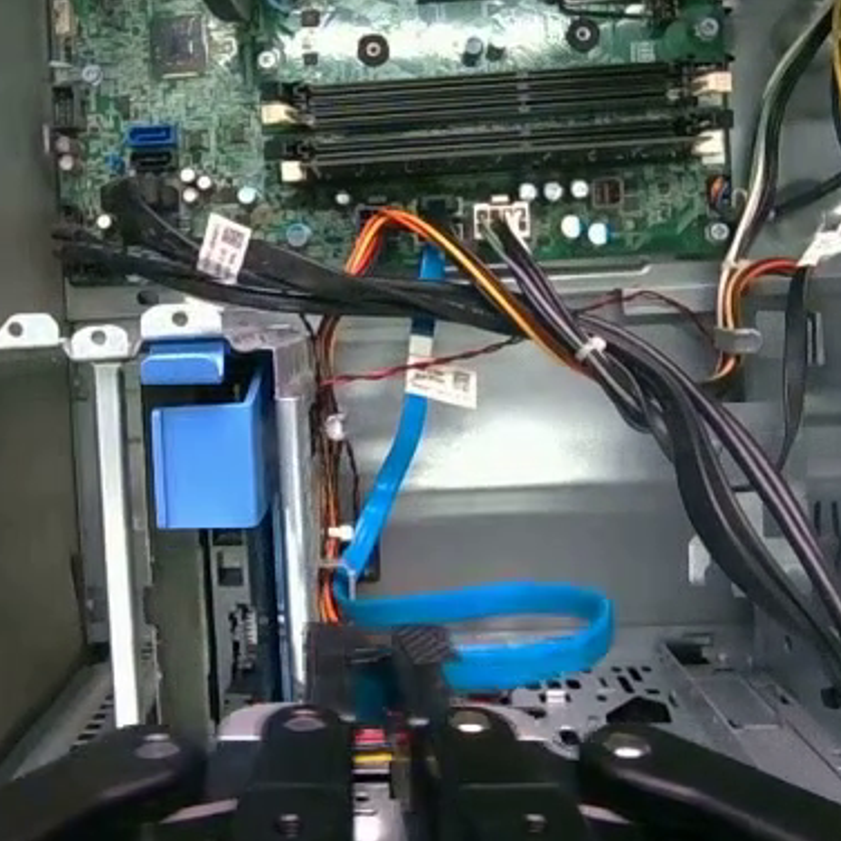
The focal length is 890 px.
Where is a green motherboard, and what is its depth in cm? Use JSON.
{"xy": [381, 54], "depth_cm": 32.3}
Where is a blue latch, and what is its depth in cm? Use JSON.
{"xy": [209, 446], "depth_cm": 18.8}
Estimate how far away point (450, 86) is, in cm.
31.5
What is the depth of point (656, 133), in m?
0.31
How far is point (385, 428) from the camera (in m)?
0.34
